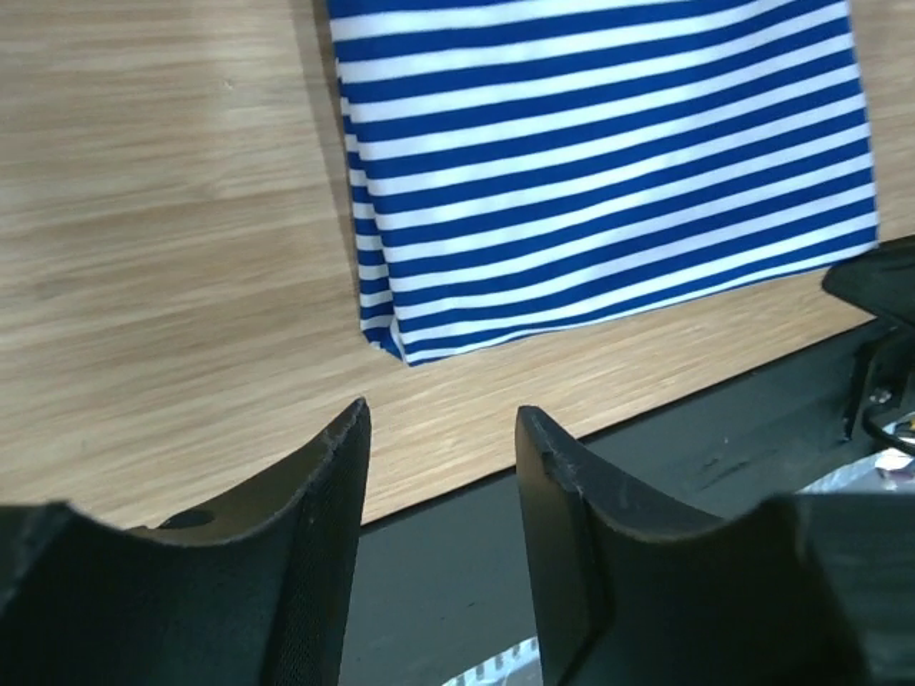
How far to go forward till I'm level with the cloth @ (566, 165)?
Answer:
0.074 m.
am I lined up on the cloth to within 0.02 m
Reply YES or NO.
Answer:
NO.
